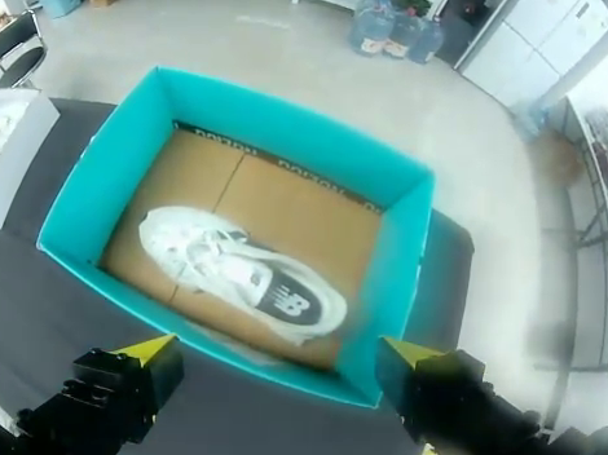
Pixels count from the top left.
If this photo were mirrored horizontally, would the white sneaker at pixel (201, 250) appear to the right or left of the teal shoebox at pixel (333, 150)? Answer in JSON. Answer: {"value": "right"}
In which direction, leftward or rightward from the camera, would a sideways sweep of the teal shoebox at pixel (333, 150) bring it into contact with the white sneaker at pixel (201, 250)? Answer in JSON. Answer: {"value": "leftward"}
